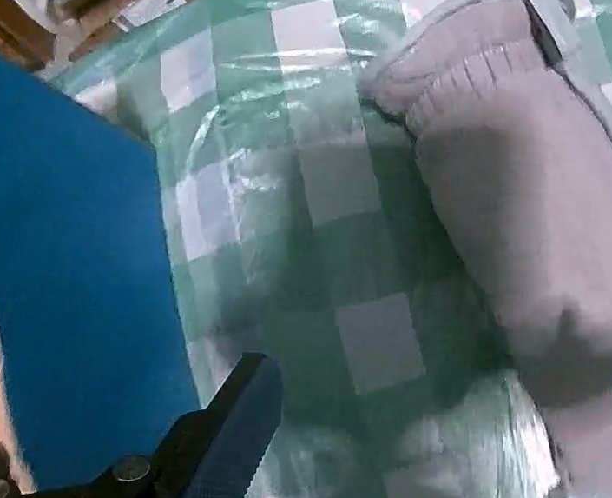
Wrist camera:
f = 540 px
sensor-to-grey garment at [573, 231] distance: 15.9 centimetres.
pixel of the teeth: Not visible.
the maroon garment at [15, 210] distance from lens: No maroon garment in view.
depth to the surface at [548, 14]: 15.0 centimetres.
